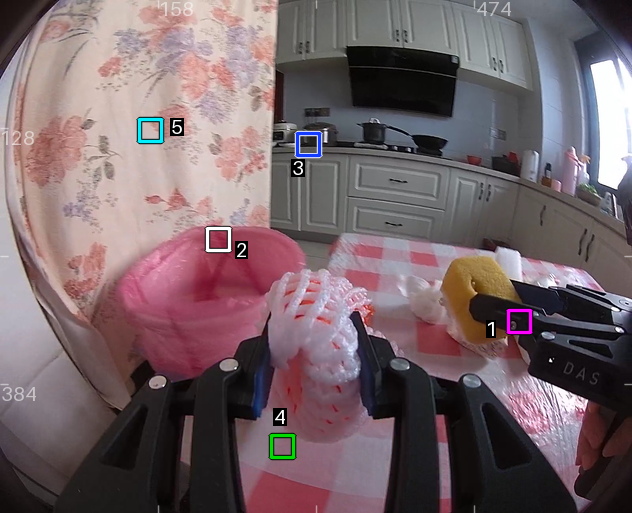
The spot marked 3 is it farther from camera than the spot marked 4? Yes
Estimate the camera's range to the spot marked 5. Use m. The spot marked 5 sits about 0.311 metres away.
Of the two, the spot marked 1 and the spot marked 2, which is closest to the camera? Closer: the spot marked 1
